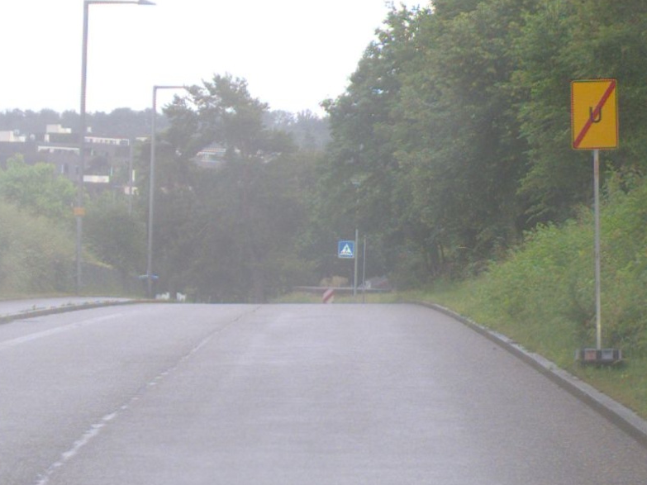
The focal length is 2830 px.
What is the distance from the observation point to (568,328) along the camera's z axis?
3239cm

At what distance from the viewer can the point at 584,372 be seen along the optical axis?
25.8 m

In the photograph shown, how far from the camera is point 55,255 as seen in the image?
68146 mm

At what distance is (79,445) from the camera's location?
17661mm

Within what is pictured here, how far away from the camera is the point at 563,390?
2350cm

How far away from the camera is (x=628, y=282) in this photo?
29277 mm

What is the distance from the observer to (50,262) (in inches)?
2613

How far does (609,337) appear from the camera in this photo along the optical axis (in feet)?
95.2
